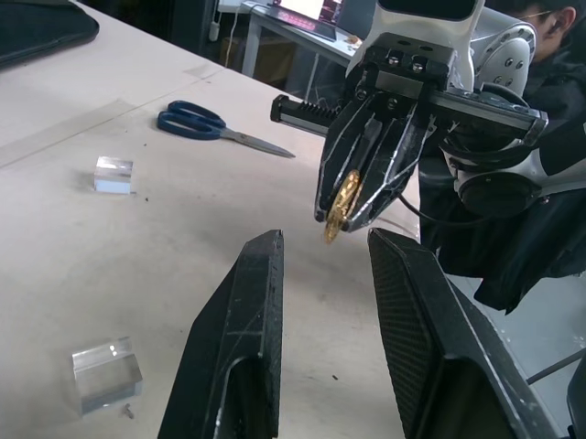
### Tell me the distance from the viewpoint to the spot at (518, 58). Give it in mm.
about 221 millimeters

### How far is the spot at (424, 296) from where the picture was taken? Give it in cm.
about 6.5 centimeters

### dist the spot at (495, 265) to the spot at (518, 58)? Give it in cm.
about 79.2 centimeters

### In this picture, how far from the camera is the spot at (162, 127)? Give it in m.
about 0.420 meters

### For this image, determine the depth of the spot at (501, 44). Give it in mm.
about 218 millimeters

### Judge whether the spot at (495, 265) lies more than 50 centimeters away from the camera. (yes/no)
yes

